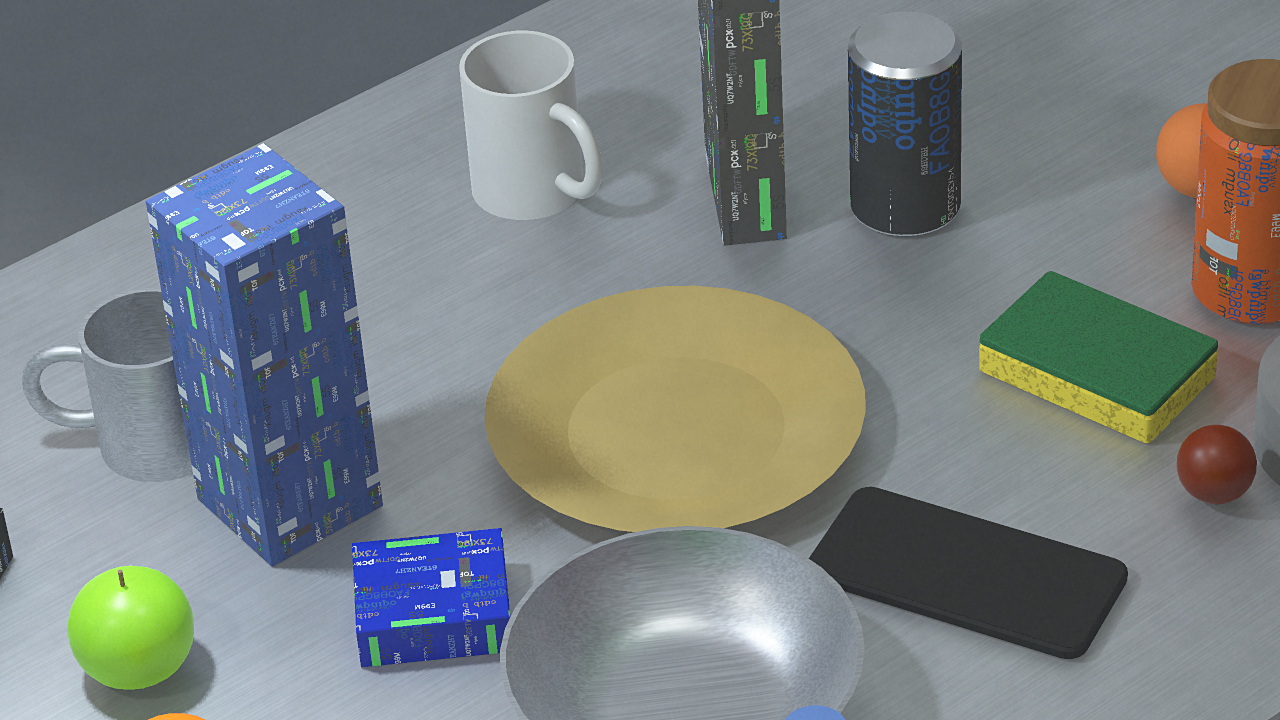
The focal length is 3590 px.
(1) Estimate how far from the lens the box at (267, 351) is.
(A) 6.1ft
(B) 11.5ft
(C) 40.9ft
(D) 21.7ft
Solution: A
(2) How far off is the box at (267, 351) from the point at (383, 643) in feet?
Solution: 0.5ft
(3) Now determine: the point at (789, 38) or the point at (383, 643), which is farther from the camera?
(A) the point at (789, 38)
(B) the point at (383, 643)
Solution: A
